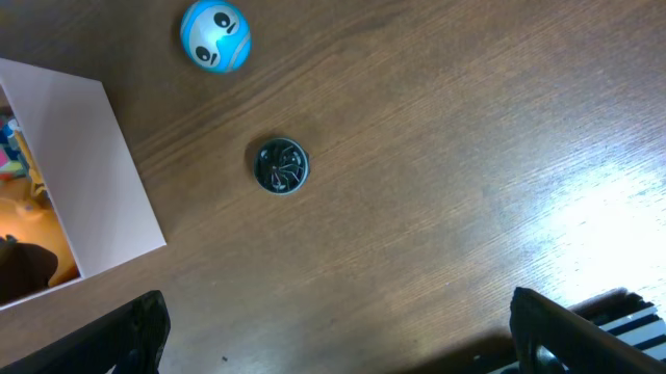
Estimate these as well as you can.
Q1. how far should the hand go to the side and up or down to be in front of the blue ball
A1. Left 95 mm; up 67 mm.

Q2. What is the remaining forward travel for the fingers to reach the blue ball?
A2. 228 mm.

